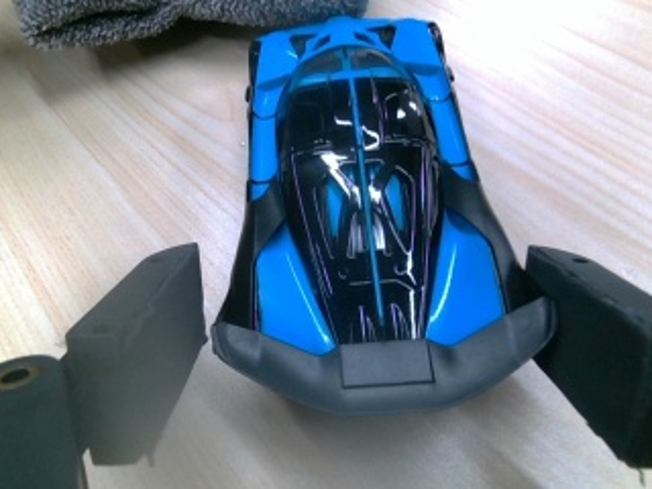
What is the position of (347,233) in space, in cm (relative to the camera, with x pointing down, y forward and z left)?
(-0.3, 10.1, -0.5)

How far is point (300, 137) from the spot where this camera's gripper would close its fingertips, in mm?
37

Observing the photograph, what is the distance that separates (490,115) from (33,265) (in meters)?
0.164

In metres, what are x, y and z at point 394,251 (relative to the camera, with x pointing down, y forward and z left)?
(0.002, 0.098, -0.015)

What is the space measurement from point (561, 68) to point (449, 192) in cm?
10.9

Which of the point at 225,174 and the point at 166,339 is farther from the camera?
the point at 225,174

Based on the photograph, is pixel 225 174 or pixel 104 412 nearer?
pixel 104 412

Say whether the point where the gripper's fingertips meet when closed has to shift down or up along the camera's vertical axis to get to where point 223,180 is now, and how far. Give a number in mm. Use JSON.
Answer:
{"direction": "up", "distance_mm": 29}

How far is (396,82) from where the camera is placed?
0.396 ft

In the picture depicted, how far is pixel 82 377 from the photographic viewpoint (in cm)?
5.9

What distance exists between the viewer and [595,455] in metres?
0.103

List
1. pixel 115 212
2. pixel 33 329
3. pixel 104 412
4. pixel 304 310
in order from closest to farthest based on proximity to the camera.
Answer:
1. pixel 104 412
2. pixel 304 310
3. pixel 33 329
4. pixel 115 212

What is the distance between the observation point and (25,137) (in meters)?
0.171

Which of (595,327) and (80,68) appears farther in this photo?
(80,68)

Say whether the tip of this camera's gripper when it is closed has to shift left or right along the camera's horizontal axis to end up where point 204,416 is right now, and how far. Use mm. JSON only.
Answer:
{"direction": "left", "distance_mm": 39}

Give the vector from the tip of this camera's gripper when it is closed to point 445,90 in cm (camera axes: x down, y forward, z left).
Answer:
(-5.2, 1.8, -2.7)

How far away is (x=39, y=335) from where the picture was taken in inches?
4.99

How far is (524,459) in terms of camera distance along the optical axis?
104 mm

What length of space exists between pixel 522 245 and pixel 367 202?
59 millimetres

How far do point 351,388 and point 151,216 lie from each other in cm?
9.8

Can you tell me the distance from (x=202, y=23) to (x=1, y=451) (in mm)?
202

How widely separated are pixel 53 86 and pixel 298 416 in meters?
0.172

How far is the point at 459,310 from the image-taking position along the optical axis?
0.303ft

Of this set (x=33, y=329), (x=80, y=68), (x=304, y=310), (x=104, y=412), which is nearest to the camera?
(x=104, y=412)

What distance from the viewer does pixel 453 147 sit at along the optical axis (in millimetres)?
111

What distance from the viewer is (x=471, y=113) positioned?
0.535 ft

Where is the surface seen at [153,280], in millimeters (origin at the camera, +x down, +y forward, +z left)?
(6, 73, 29)
